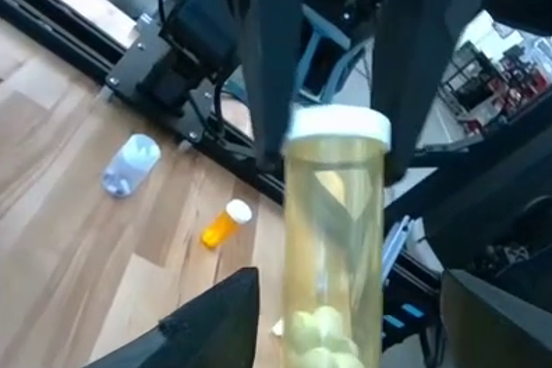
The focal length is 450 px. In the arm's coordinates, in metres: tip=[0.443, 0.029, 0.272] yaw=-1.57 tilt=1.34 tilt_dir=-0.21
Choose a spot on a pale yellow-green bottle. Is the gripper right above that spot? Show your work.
Pale yellow-green bottle: at (332, 257)
Where the gripper would land: (359, 291)
Gap right in the picture ~ -0.015 m
Gap up in the picture ~ -0.003 m
Picture right, in the arm's axes = (cos(yaw), sin(yaw)) = (cos(-1.57), sin(-1.57)) = (0.001, -1.000)
Picture up, in the arm's axes = (-sin(yaw), cos(yaw)) = (1.000, 0.001)
Move = gap right * picture right + gap up * picture up = -0.015 * (0.001, -1.000) + (-0.003) * (1.000, 0.001) = (-0.003, 0.015) m
New position = tip + move = (0.443, 0.029) + (-0.003, 0.015) = (0.440, 0.044) m
Length of the move = sqrt((-0.003)**2 + 0.015**2) = 0.015 m
Lined up (within 0.02 m)? 0.015 < 0.02, so yes
